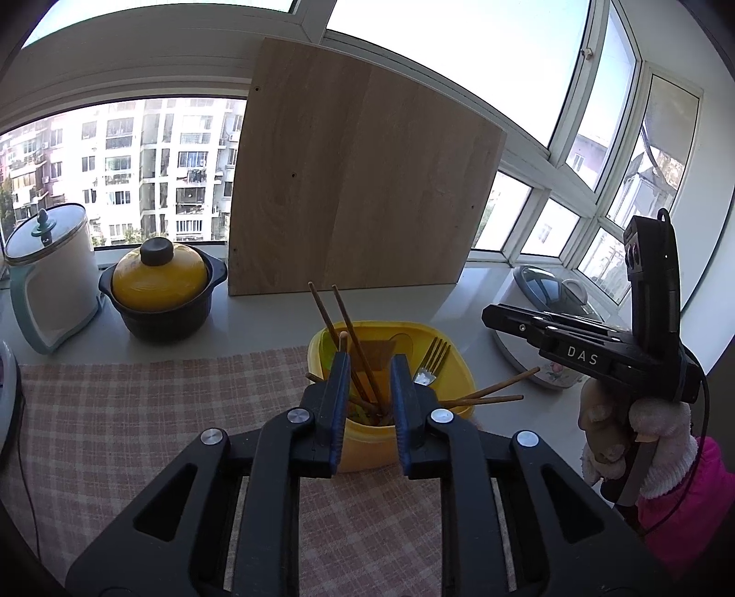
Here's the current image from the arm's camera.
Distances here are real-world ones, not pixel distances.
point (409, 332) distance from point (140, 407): 32.9 centimeters
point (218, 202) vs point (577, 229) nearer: point (218, 202)
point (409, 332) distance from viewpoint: 29.1 centimeters
